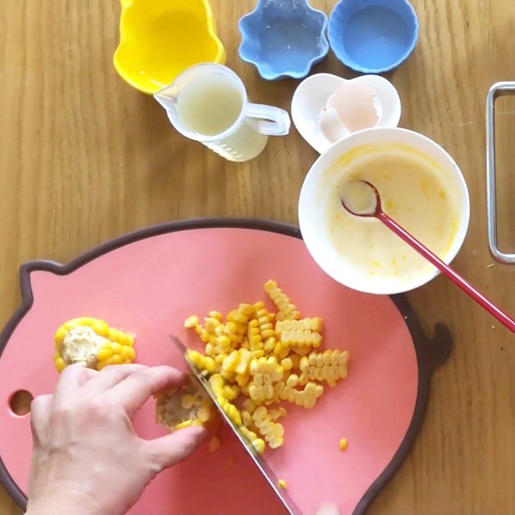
(1) What gripper opening do I need for the white bowl at pixel (322, 194)? Tell me briefly.
Solution: Probably around 11.8 cm.
(2) Judging true size rather than image size, which is larger, the cut corn cob at pixel (91, 344) or the white egg holder at pixel (327, 121)? Tell me briefly.
Solution: my pick is the white egg holder
(3) I'd like the distance from the camera to the white bowl at pixel (322, 194). Tell me briefly.
Solution: About 71.9 cm.
(4) Could you estimate how far the white egg holder at pixel (327, 121) is from the camera? Tell me briefly.
Solution: Roughly 72.8 cm.
